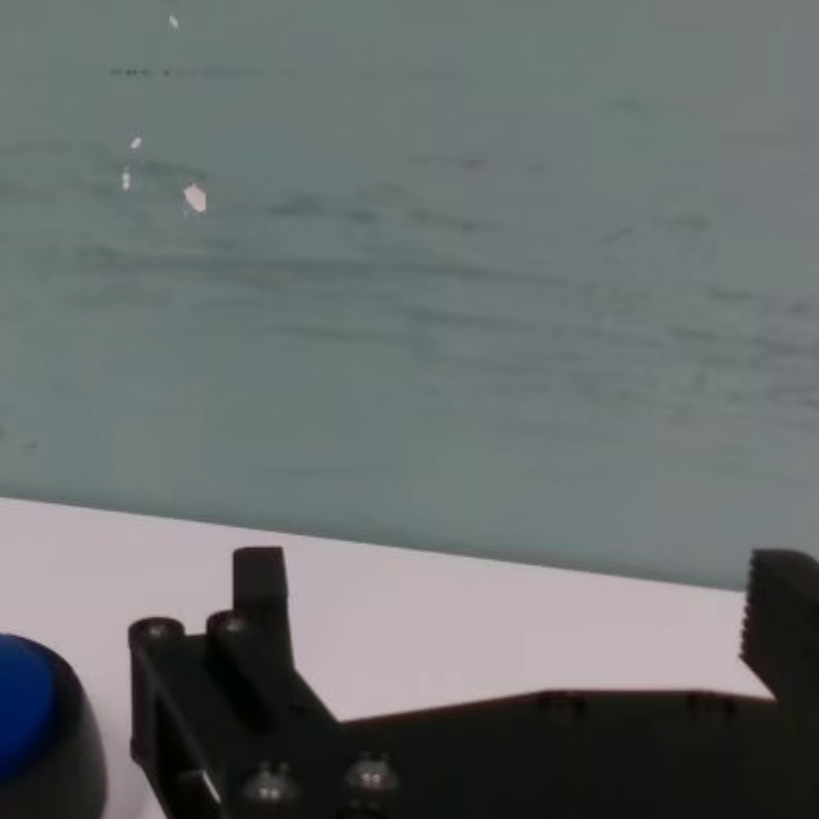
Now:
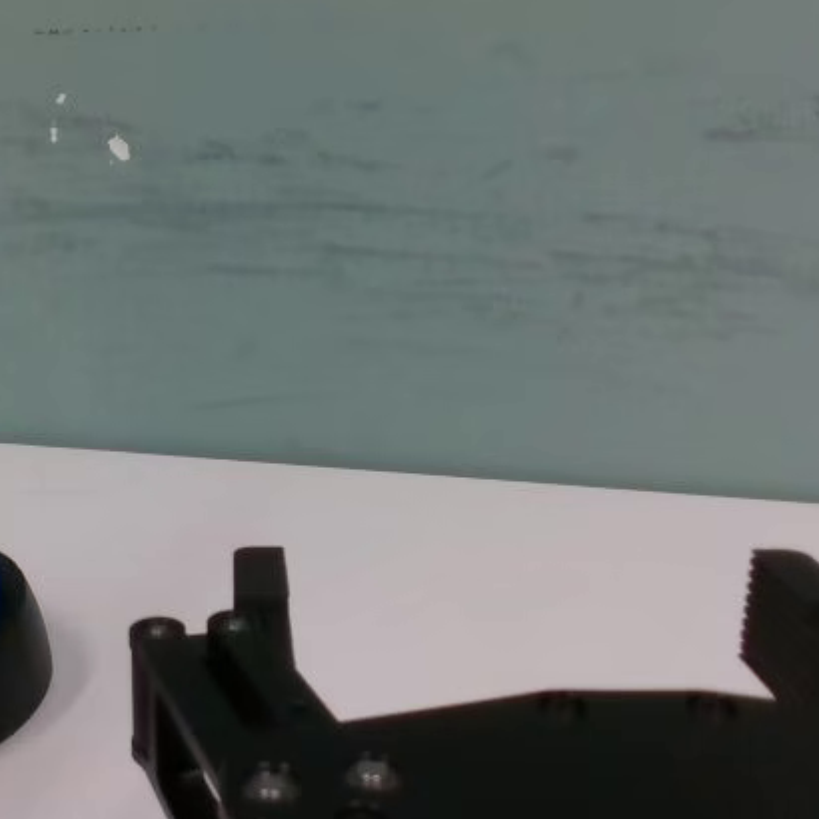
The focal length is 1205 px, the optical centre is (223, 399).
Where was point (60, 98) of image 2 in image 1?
[135, 143]
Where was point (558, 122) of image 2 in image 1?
[685, 189]
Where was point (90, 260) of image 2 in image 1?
[158, 315]
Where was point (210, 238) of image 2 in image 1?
[289, 298]
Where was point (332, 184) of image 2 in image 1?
[427, 246]
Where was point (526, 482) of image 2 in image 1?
[628, 577]
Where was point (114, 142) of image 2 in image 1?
[191, 192]
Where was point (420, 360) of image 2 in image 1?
[515, 439]
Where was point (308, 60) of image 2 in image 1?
[407, 112]
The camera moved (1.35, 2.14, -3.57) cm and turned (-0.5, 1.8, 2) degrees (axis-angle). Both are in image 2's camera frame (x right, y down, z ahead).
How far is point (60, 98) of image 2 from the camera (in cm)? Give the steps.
Same point in image 1: (135, 143)
Lens distortion: small
Corrected for the turn = (135, 143) rotated by (0.5, -1.8, -2) degrees = (88, 135)
Shift in y = 135 − 98 = 37 px
Pixels from centre = 135 − 399 = -264 px
Depth = (focal length × move down − pixels from centre × move ahead) / shift = (1205 × 2.14 − (-264) × (-3.57)) / 37 = (2578.7 − 942.48) / 37 = 1636.22 / 37 = 44.2 cm
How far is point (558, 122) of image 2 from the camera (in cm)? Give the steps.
Same point in image 1: (685, 189)
Lens distortion: small
Corrected for the turn = (685, 189) rotated by (0.5, -1.8, -2) degrees = (635, 165)
Shift in x = 635 − 558 = 77 px
Pixels from centre = 635 − 223 = 412 px
Depth = (focal length × move right − pixels from centre × move ahead) / shift = (1205 × 1.35 − 412 × (-3.57)) / 77 = (1626.75 − (-1470.84)) / 77 = 3097.59 / 77 = 40.2 cm
